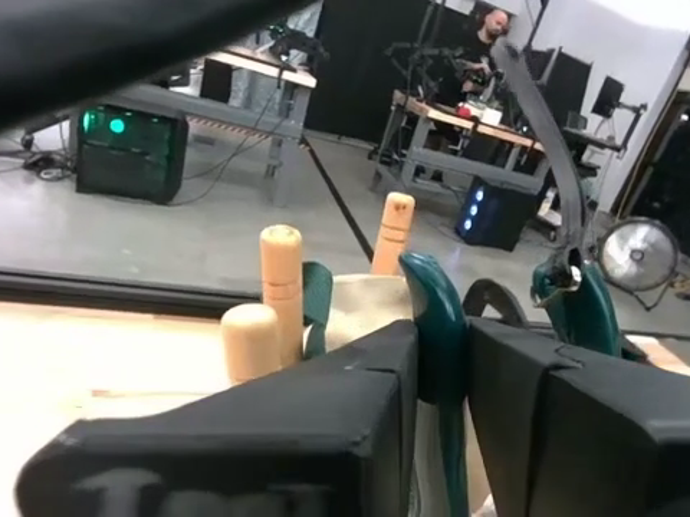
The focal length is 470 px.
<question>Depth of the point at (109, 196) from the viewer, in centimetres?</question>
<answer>~255.4cm</answer>
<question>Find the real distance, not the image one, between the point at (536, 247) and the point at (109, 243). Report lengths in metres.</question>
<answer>~3.117m</answer>
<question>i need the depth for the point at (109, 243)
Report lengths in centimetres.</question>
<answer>~213.1cm</answer>
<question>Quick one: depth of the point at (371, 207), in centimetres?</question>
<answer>~352.1cm</answer>
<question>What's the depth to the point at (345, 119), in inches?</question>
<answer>~204.2in</answer>
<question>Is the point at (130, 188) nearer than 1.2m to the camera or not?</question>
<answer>no</answer>
